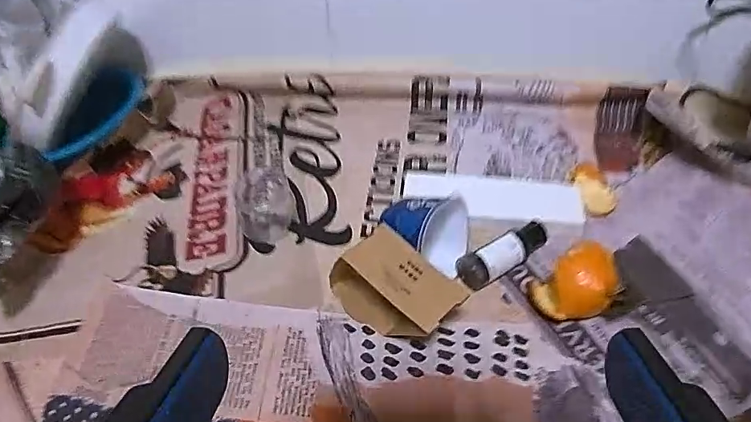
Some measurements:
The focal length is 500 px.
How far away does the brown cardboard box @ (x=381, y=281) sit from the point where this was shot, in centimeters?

31

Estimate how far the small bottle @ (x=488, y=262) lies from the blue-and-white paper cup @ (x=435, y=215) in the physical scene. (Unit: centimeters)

5

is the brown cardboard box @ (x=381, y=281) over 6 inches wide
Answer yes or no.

no

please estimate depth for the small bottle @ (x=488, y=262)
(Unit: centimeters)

37

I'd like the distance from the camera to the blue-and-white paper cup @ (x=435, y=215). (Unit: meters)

0.37

